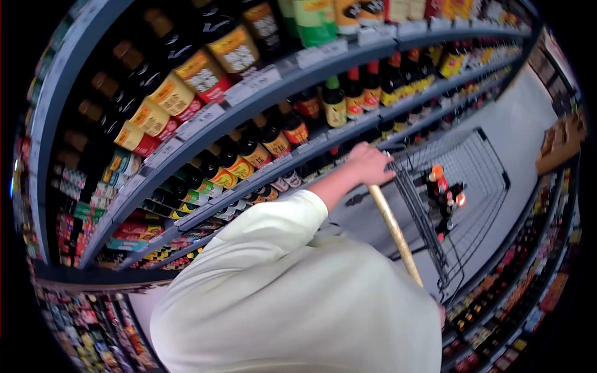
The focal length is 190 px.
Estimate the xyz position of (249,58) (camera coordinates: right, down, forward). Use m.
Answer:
(-0.085, -0.198, 0.245)

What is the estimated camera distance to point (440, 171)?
30.44 inches

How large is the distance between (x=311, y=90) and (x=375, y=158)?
28.0 cm

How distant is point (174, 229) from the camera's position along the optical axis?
2.170 feet

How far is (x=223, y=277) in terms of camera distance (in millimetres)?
154

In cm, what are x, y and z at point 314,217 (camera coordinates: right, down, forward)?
(2.0, 6.1, 33.9)

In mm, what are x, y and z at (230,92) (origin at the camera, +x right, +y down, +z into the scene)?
(-125, -156, 282)

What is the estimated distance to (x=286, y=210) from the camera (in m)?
0.319

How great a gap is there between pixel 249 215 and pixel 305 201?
104 millimetres

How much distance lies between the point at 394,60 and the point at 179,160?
621 mm

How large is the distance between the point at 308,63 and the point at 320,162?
520mm

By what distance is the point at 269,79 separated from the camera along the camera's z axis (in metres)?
0.296

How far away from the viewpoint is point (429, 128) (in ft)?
3.560

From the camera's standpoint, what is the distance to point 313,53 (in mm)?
279

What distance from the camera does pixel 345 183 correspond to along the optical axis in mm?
382

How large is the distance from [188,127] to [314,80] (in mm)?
260

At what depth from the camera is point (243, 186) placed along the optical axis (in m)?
0.633

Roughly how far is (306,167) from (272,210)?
0.501 m
